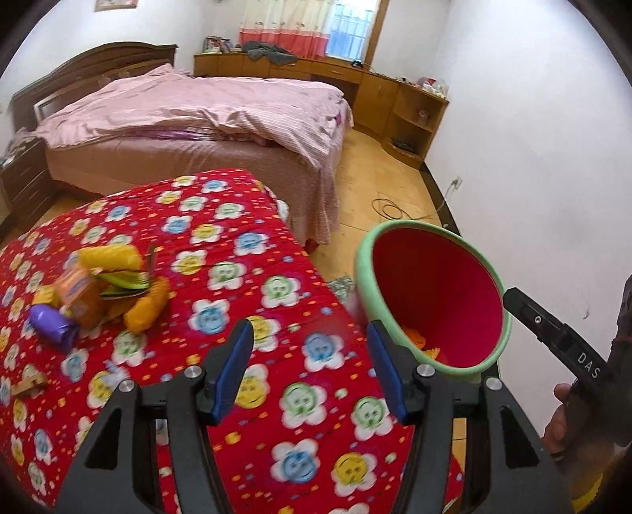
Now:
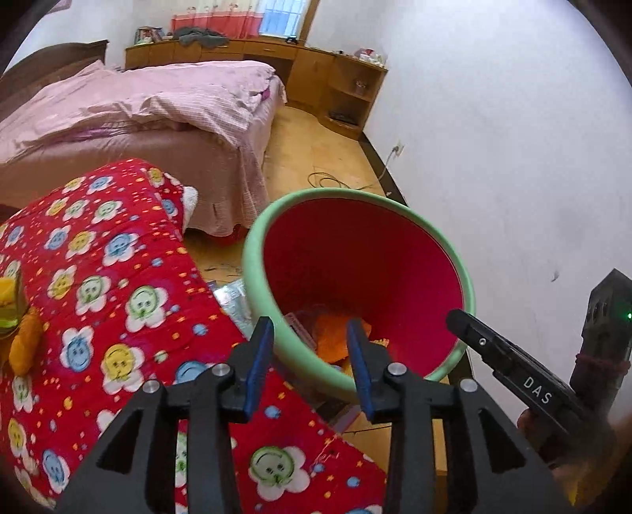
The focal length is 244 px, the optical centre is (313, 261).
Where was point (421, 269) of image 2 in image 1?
[473, 293]
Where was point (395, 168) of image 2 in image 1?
[453, 202]
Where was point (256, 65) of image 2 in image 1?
[326, 87]
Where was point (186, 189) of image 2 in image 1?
[278, 202]
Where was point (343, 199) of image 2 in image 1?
[420, 230]
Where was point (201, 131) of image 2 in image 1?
[286, 150]
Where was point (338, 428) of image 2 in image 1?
hidden
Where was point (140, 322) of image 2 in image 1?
[276, 301]
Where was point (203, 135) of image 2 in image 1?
[288, 154]
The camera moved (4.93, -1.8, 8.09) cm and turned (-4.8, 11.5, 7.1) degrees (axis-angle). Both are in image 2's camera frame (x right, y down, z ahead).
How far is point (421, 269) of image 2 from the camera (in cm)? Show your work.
Match in image 1: (473, 293)
Lens distortion: too large to triangulate
Depth by eye ~ 30.8 cm
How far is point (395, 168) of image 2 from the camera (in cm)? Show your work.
Match in image 1: (453, 202)
Lens distortion: too large to triangulate
Depth by eye ~ 145.3 cm
